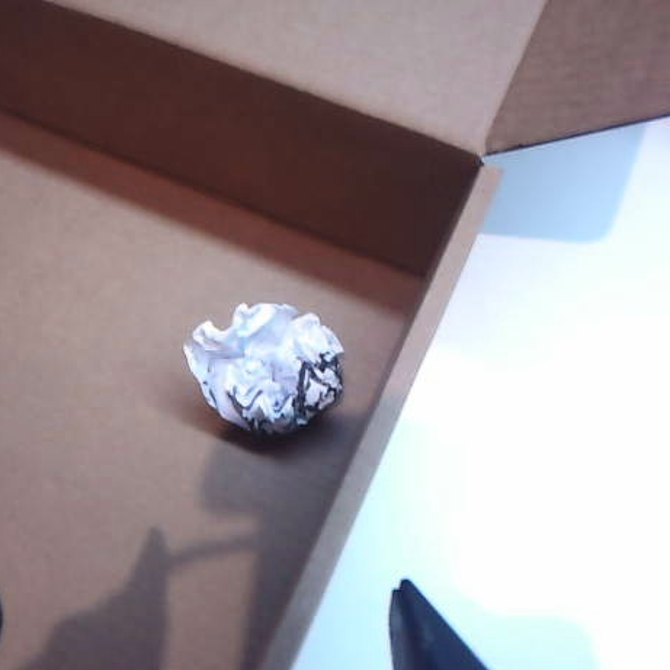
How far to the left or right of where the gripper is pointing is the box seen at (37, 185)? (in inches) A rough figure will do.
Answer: Left: 3 in.
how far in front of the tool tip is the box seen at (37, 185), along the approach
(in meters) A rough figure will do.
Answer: Approx. 0.17 m.
